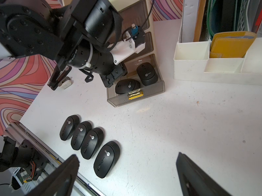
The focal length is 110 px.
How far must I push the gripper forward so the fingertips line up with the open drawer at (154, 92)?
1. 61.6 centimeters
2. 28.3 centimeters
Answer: 2.
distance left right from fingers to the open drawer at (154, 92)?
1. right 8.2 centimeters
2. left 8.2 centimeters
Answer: 1.
